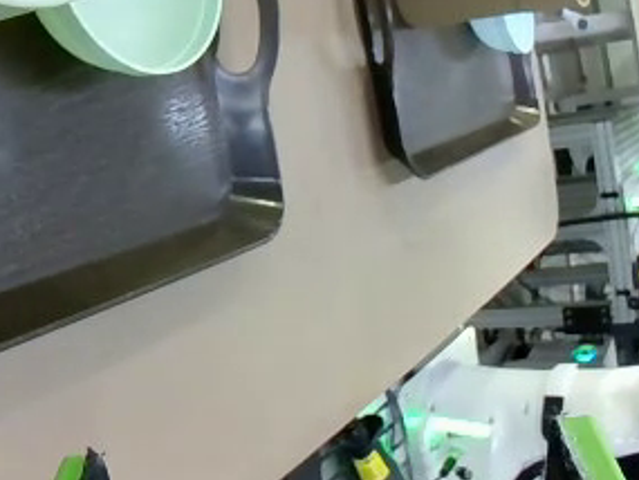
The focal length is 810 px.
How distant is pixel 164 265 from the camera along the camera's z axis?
414 millimetres

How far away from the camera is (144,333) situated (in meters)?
0.43

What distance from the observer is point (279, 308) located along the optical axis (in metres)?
0.53

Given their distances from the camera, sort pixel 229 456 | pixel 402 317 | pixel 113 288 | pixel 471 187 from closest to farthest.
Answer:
pixel 113 288
pixel 229 456
pixel 402 317
pixel 471 187

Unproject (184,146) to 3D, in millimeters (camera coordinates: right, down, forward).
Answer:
(-76, -52, 453)

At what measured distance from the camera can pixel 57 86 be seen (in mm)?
376

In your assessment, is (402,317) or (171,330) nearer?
(171,330)

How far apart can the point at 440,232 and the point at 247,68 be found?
0.31 m

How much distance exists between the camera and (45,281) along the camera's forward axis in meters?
0.36

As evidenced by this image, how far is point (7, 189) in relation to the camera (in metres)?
0.35

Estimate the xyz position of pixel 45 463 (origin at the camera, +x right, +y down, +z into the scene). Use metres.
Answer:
(-0.128, 0.108, 0.365)

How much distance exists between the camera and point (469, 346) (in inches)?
45.25

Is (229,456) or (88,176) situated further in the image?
(229,456)

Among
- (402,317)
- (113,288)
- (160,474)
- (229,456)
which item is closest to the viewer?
(113,288)

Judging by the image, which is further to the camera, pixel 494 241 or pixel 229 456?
pixel 494 241

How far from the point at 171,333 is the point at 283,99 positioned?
0.19m

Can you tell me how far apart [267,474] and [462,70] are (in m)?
0.48

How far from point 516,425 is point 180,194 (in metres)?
0.65

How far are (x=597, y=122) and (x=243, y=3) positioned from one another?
1998 mm

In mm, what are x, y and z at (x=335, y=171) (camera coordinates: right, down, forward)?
(12, -50, 601)

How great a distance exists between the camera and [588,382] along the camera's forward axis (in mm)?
938

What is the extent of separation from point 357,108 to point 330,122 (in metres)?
0.04

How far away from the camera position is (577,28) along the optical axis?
2.22 meters
